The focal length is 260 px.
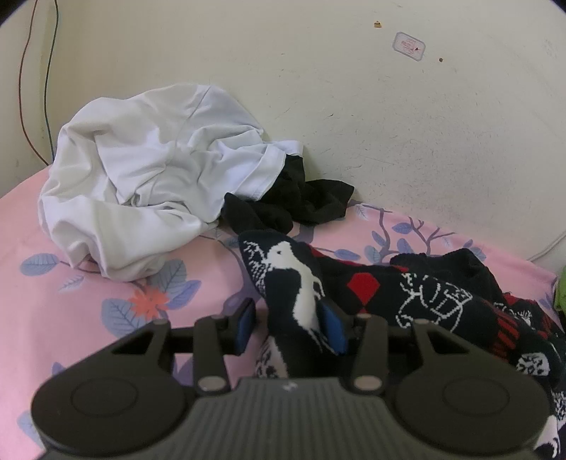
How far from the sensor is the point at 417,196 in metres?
0.30

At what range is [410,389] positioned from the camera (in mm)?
56

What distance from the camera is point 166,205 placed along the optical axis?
0.18 metres

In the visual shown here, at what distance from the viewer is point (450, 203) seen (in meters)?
0.30

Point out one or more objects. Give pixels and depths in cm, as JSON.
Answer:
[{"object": "pink floral sheet", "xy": [71, 301], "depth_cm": 12.6}, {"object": "black cloth", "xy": [304, 205], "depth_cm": 25.4}, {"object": "crumpled white shirt", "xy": [142, 170], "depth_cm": 17.6}]

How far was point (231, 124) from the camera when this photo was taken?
0.844ft

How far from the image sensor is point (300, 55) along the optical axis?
0.22 metres

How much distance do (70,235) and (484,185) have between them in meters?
0.42

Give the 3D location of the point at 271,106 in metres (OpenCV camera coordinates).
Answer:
(-0.019, -0.152, 0.264)

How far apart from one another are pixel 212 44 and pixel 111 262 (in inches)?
9.82

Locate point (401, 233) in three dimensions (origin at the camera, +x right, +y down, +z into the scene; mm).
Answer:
(135, -14, 299)

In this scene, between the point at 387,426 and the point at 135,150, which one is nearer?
the point at 387,426

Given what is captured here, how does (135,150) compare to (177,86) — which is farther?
(177,86)

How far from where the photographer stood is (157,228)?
0.16 metres

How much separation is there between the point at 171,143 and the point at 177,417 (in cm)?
20.2

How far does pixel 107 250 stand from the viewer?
135 millimetres

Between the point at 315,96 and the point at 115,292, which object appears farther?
the point at 315,96

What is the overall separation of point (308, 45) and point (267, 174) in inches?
5.94
